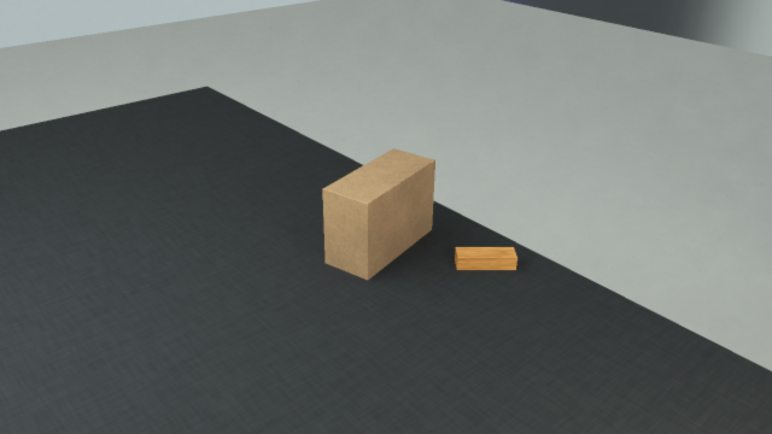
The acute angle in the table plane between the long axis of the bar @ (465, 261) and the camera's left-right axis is 1 degree.
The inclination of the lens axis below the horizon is 29 degrees.
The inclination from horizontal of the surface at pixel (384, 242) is 90 degrees.
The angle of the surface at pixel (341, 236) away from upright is 0 degrees.
